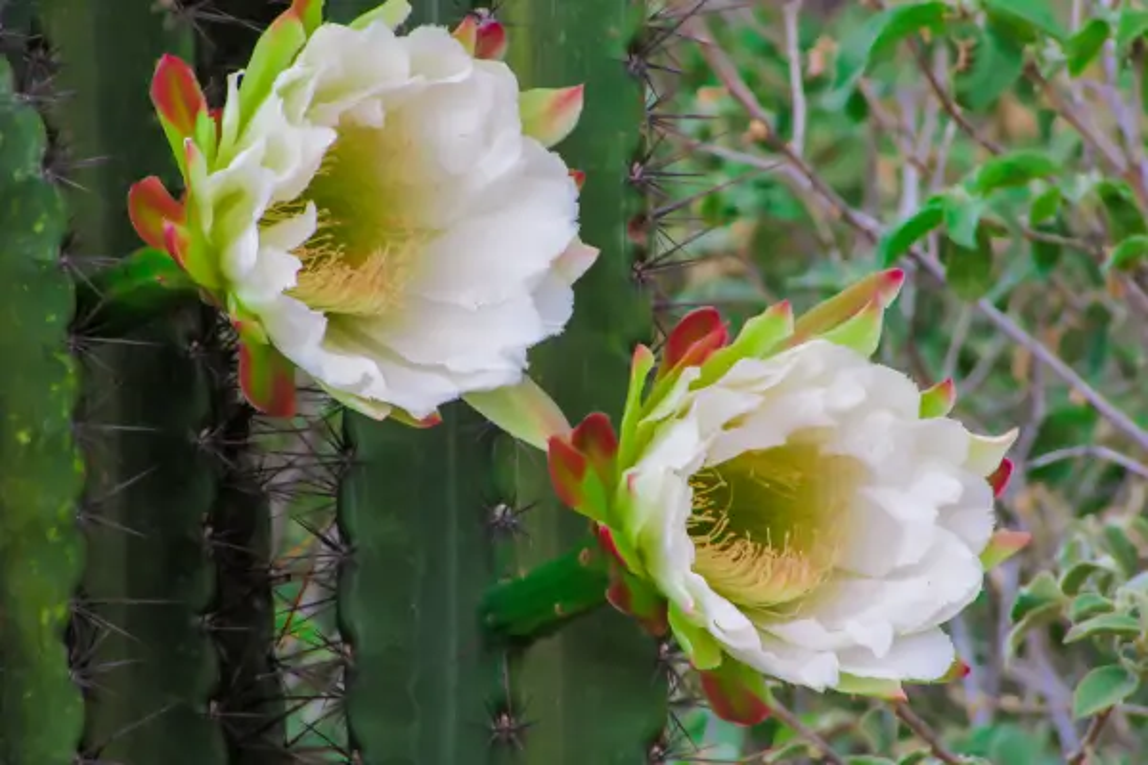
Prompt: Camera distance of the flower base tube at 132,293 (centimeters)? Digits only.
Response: 91.2

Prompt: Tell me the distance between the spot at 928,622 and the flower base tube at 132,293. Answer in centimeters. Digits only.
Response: 30.0

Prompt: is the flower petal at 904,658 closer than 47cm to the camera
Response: no

